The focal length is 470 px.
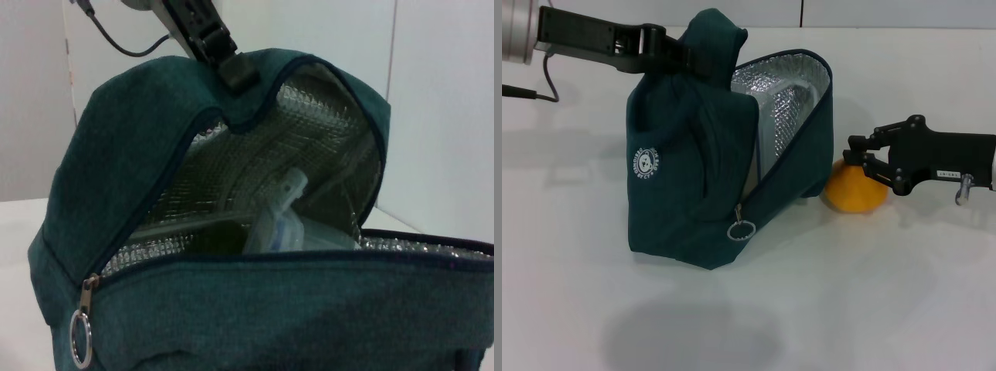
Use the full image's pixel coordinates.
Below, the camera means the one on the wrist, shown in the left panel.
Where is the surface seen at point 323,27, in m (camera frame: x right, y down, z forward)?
(0.104, -0.231, 0.683)

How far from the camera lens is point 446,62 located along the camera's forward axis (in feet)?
1.653

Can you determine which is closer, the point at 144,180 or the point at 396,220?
the point at 144,180

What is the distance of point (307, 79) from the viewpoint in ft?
0.853

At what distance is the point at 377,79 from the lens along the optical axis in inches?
23.75

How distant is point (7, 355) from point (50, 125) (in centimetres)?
100.4

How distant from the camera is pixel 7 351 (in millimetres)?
367

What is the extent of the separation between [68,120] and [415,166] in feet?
3.224

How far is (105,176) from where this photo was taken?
23.4 centimetres

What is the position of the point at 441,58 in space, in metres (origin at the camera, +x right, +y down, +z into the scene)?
(0.204, -0.138, 0.509)

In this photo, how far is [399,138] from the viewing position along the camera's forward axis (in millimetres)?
590

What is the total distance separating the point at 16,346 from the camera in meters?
0.374

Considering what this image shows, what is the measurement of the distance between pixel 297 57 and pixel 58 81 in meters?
1.120

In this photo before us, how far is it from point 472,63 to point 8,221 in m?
0.574

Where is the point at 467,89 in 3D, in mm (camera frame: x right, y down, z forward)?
(222, -101, 488)

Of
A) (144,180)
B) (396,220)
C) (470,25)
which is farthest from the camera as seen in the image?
(396,220)

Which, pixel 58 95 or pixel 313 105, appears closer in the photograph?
pixel 313 105

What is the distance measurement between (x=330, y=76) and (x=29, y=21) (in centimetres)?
111.6

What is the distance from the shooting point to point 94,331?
0.770ft

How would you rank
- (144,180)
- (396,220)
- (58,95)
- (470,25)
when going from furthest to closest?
(58,95) > (396,220) > (470,25) > (144,180)

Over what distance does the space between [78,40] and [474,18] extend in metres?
0.966

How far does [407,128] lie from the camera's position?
57.2 centimetres

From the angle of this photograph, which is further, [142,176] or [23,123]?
[23,123]
